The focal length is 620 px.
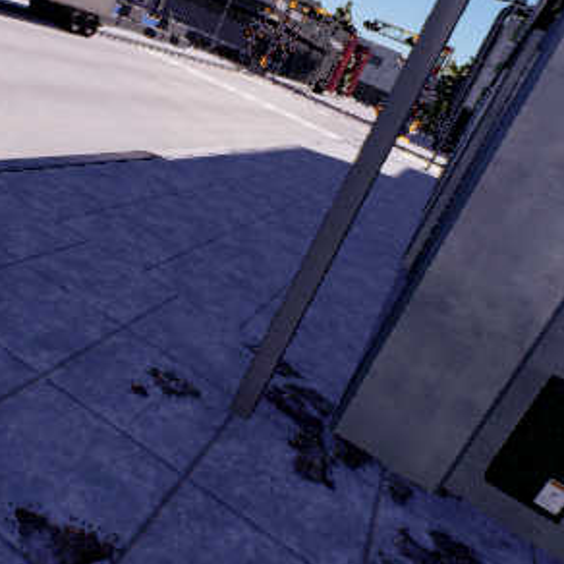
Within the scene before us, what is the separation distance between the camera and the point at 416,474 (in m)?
5.59

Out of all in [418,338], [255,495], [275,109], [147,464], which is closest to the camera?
[147,464]

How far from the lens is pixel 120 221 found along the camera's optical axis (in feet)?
25.8

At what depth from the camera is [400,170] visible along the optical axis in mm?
31139

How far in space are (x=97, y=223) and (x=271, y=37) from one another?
2873 inches

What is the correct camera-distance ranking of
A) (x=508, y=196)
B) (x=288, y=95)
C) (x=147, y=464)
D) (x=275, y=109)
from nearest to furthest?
(x=147, y=464) → (x=508, y=196) → (x=275, y=109) → (x=288, y=95)

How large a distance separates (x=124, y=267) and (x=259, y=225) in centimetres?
439

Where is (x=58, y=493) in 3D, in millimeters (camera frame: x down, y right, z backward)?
(1217, -1310, -3550)

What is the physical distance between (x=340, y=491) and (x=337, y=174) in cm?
1641

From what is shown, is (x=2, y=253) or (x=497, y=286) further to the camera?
(x=2, y=253)

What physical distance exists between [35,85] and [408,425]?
505 inches

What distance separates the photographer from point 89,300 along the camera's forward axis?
5667mm

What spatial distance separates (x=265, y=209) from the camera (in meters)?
12.0

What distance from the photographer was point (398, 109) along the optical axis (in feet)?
14.2

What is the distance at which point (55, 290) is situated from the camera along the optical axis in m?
5.51

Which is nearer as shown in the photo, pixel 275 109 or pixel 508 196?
pixel 508 196

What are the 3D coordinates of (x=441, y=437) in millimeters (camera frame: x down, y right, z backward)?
(1225, 1232, -5461)

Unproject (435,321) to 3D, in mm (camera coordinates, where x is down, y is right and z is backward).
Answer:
(282, 1169, -5253)

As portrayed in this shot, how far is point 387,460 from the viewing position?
563 centimetres

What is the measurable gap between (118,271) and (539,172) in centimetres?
405

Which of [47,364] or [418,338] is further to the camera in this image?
[418,338]

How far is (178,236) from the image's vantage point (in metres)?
8.37

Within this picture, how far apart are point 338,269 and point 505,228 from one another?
5.56 meters
